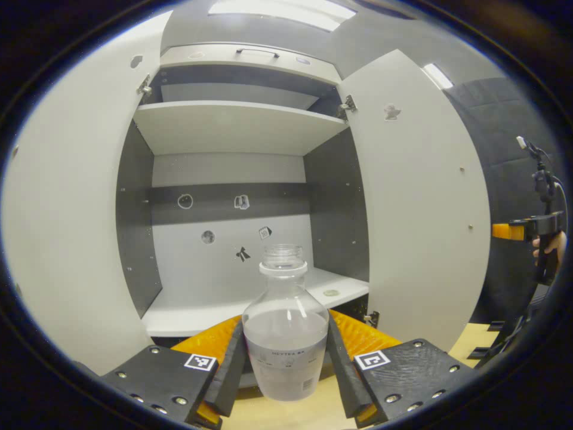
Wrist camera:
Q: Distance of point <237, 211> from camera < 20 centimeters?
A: nope
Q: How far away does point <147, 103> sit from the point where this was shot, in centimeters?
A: The depth is 25.6 centimeters.
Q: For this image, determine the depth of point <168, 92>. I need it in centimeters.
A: It's 34.8 centimeters away.
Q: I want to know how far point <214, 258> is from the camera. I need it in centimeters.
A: It's about 50.7 centimeters away.
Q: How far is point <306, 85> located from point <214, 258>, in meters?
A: About 0.633 meters, straight-line.
